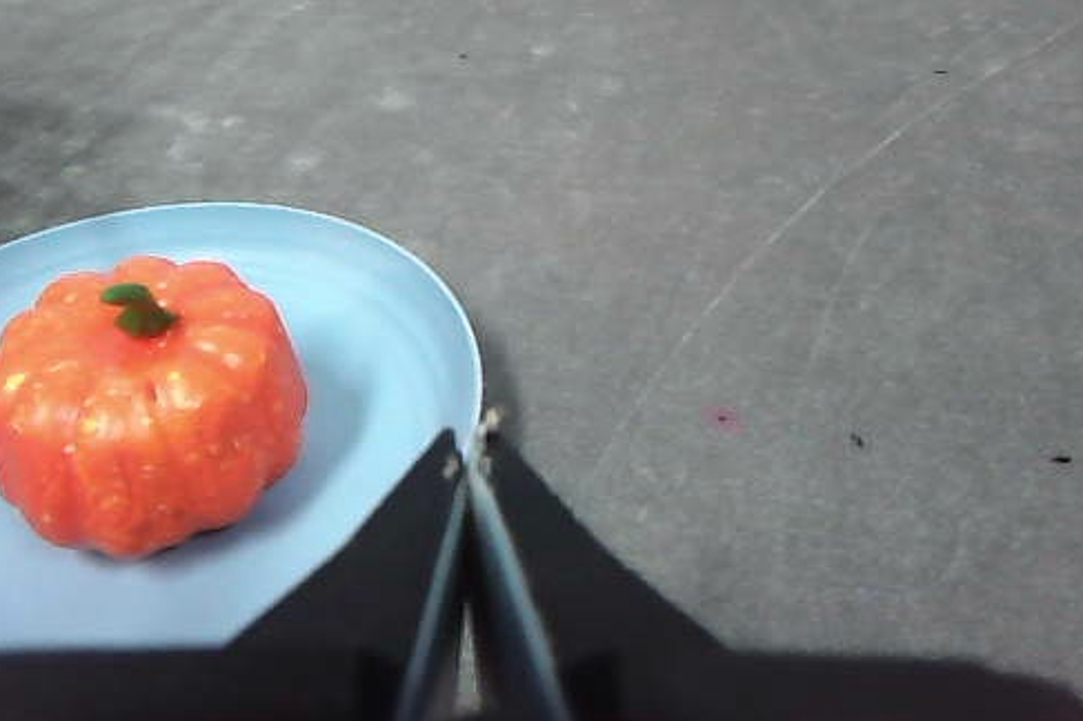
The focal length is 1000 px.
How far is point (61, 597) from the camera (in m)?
0.256
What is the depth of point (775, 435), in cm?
29.0
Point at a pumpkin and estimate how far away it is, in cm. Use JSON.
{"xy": [147, 392], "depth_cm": 23.7}
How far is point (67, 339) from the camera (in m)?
0.247
